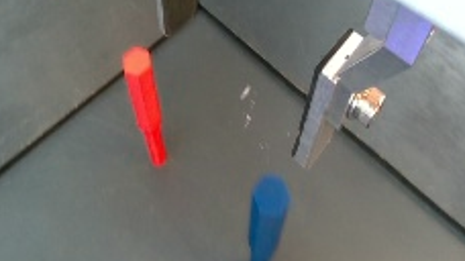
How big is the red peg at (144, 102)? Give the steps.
True span: about 9.9 cm
Edge pixels: (133, 47), (157, 165)
Span in pixels = sqrt((157 - 133)^2 + (165 - 47)^2) = 120 px
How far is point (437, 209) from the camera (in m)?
0.29
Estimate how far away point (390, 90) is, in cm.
30.4
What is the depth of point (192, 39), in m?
0.40
